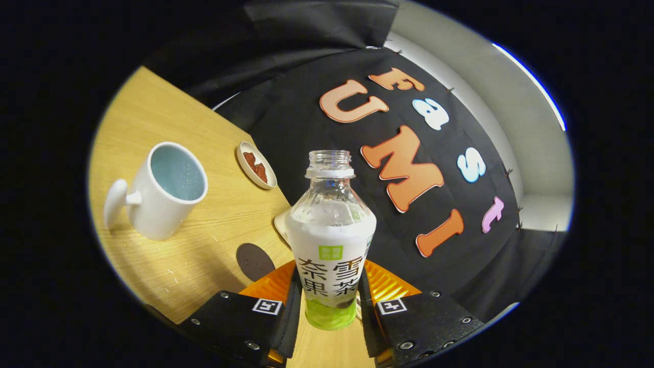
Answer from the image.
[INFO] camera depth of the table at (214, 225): 0.24 meters
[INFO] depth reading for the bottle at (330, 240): 0.08 meters
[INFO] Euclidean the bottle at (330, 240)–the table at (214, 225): 0.26 meters
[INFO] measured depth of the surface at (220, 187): 0.31 meters
